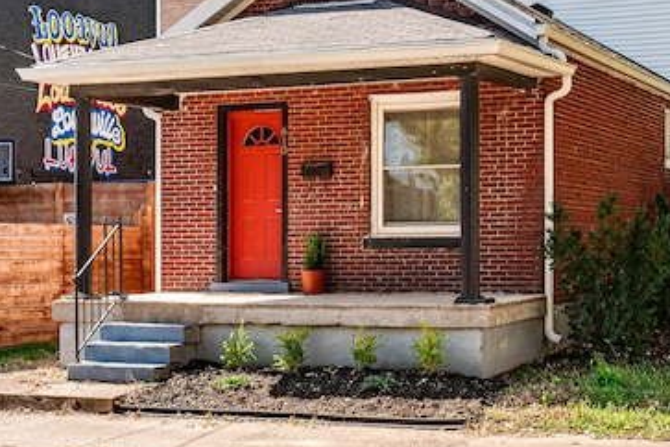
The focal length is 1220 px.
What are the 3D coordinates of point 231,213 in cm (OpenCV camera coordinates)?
(-133, -13, 1591)

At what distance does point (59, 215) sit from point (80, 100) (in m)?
7.25

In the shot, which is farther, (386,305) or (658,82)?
(658,82)

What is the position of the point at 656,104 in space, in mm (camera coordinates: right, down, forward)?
(4910, -1818, 18382)

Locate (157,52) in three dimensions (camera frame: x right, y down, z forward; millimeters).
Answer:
(-2079, -2009, 14429)

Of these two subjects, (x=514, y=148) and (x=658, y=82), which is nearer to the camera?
(x=514, y=148)

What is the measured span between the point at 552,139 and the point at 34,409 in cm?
637

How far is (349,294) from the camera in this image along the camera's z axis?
577 inches

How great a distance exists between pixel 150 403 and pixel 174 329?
1.60 metres

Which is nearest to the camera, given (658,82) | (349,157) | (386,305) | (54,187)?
(386,305)

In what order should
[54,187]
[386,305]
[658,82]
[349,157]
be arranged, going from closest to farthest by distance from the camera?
[386,305]
[349,157]
[658,82]
[54,187]

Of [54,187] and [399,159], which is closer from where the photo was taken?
[399,159]

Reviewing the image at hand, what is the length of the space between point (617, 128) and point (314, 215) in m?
4.45

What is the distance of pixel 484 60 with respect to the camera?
1255 centimetres

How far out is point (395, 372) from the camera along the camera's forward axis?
12732 millimetres

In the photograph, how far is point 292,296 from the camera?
14.6 m

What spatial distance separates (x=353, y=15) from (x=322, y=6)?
113 cm

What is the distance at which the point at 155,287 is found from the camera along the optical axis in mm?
16439

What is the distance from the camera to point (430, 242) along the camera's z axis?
1454 centimetres

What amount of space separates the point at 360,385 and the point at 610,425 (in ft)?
9.25

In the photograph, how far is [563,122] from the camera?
1447 cm

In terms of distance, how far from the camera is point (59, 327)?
15.2 metres

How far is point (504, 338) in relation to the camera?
1284 cm
